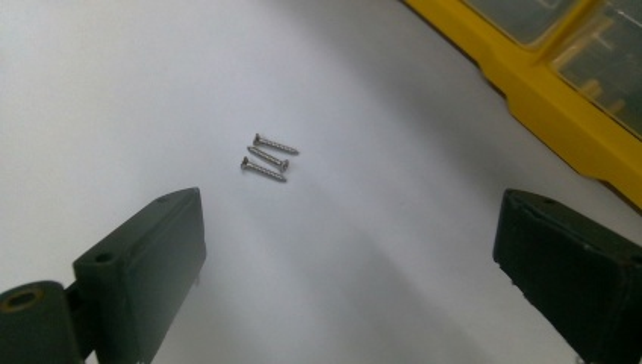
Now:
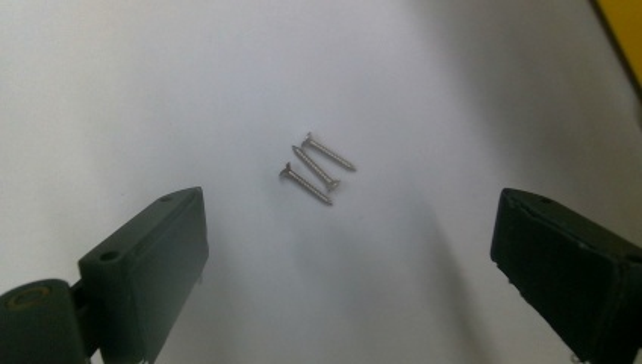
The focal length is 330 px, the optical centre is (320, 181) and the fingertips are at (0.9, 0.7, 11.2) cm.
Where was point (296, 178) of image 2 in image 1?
[253, 167]
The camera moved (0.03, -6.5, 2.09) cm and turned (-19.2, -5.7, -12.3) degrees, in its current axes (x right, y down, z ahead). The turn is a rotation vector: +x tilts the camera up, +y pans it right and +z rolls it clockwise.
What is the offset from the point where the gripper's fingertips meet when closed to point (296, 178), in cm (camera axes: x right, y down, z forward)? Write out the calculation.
Same point in image 1: (253, 167)
Lens distortion: small
Without the rotation = (253, 167) rotated by (19.2, 5.7, 12.3) degrees = (300, 40)
Parallax in y = 40 - 178 = -138 px
Pixels from centre = 40 - 181 = -141 px
Depth = (focal length · move down - pixels from centre · move ahead) / parallax = (330 · (-6.5) - (-141) · 2.09) / (-138) = (-2145 - (-294.69)) / (-138) = -1850.31 / (-138) = 13.4 cm
Right of the camera = (x - centre x) · depth / focal length = (296 - 320) · 13.4 / 330 = -1.0 cm
Down from the camera = (y - centre y) · depth / focal length = (178 - 181) · 13.4 / 330 = -0.1 cm
Offset = (right, down, depth) - fingertips = (-1.0, -0.1, 13.4) - (0.9, 0.7, 11.2) = (-1.9, -0.8, 2.2) cm
Between the fingers? no
